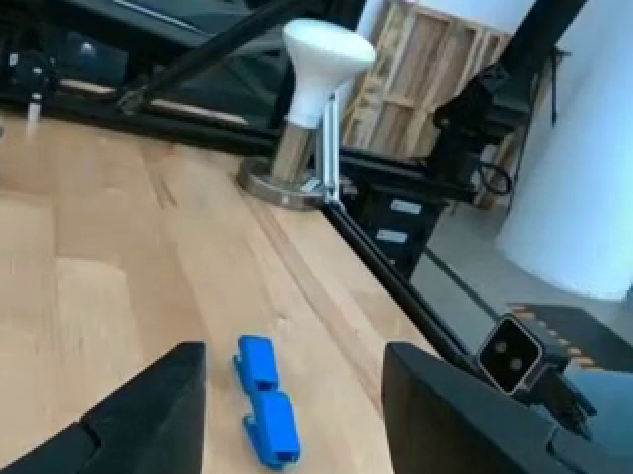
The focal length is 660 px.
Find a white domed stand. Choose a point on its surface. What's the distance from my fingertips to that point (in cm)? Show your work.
Where the fingertips would meet: pixel (292, 371), depth ≈ 11.0 cm
White domed stand: pixel (331, 55), depth ≈ 63.1 cm
Forward = object depth - fingertip depth = 63.1 - 11.0 = 52.1 cm
Right of the fingertips ≈ 8.7 cm
Down from the fingertips ≈ -21.4 cm
Total distance = √(forward² + right² + down²) = √(52.1² + 8.7² + (-21.4)²) = 57.0 cm
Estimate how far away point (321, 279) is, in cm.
57.3
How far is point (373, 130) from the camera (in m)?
3.930
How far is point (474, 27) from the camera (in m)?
3.591
